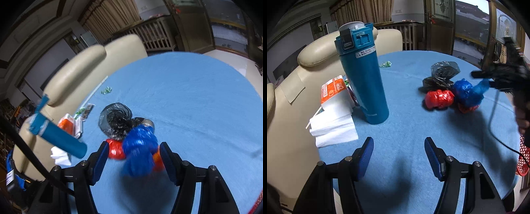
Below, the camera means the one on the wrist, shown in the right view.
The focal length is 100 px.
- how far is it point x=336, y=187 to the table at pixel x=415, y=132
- 22.4 cm
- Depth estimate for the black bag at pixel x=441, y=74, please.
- 25.1 cm
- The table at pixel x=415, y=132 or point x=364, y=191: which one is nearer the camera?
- point x=364, y=191
